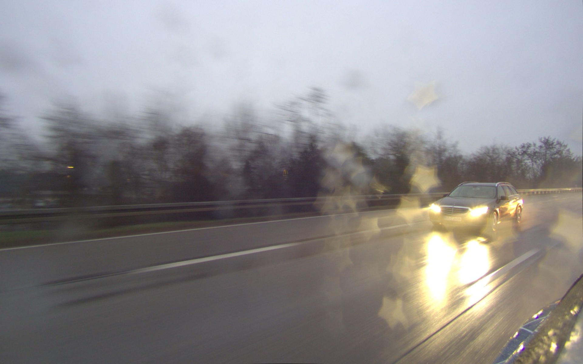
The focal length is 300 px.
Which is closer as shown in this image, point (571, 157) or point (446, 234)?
point (446, 234)

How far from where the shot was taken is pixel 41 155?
10.4m

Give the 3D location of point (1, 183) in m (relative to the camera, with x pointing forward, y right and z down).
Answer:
(22.30, -21.15, 0.39)

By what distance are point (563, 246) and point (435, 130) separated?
3288cm

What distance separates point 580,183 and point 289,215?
6813 centimetres

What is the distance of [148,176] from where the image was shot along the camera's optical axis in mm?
11809

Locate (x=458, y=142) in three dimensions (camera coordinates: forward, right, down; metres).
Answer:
(32.01, 18.14, -3.74)

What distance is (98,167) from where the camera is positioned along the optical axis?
502 inches

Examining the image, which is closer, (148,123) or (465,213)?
(465,213)

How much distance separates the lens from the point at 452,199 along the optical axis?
9.48m

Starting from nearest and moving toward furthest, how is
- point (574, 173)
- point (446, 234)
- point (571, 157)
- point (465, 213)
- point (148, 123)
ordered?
point (446, 234) → point (465, 213) → point (148, 123) → point (571, 157) → point (574, 173)

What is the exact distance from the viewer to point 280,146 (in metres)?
17.2

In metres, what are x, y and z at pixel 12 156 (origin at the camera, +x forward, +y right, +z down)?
(22.37, -20.38, -1.57)

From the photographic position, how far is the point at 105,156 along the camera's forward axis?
10.8m

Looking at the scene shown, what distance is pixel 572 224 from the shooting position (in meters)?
10.6

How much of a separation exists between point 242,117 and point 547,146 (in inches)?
2478

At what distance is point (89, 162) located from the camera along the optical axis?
36.9 feet

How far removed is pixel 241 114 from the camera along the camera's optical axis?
60.2ft

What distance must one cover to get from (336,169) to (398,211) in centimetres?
686

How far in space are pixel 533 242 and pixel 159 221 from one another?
10.8 meters

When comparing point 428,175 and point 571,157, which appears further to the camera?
point 571,157

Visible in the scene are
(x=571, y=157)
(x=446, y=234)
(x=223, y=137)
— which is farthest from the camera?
(x=571, y=157)

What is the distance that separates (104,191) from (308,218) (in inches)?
290
